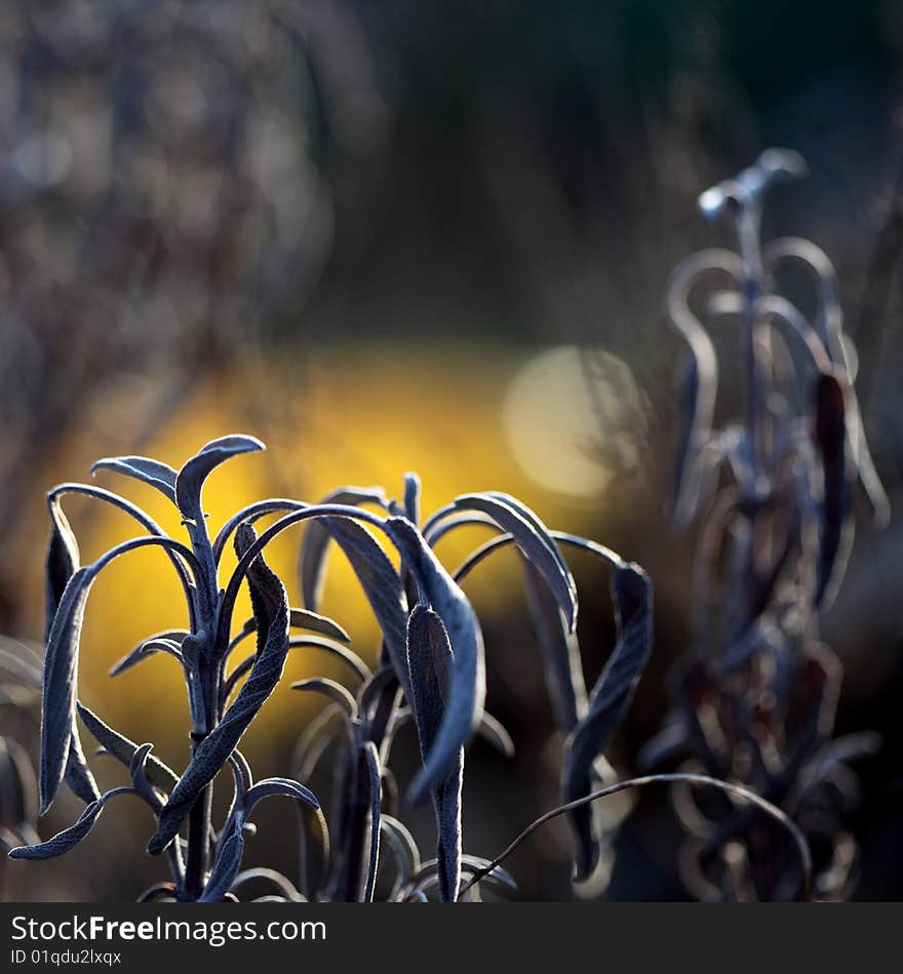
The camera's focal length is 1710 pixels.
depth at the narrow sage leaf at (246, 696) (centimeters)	26.9
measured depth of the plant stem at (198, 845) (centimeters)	28.9
